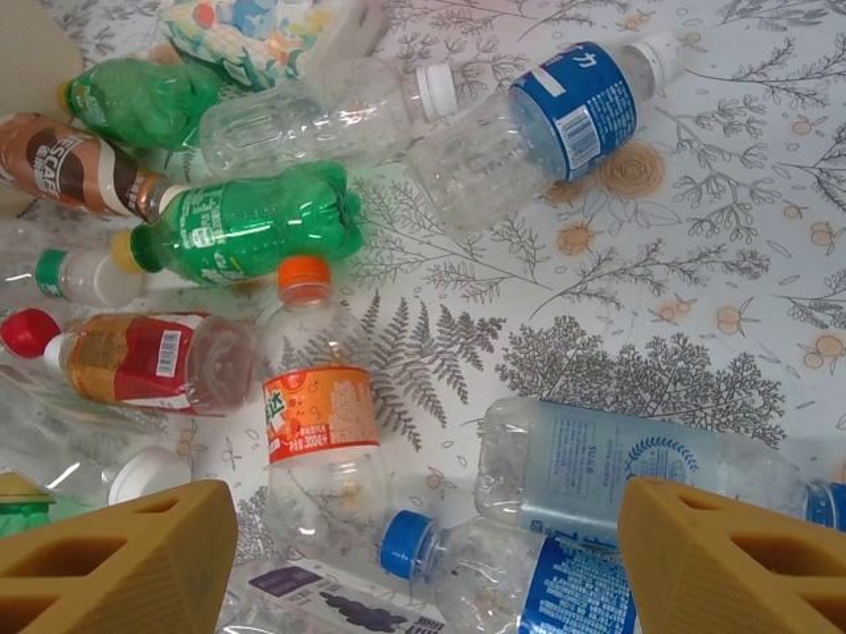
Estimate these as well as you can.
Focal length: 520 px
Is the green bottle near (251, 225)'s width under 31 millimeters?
no
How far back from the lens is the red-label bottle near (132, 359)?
286 millimeters
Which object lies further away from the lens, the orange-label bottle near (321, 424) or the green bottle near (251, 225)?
the green bottle
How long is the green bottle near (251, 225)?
162 millimeters
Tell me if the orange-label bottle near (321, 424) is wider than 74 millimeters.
no
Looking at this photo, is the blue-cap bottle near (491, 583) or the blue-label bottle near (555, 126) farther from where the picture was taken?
the blue-label bottle
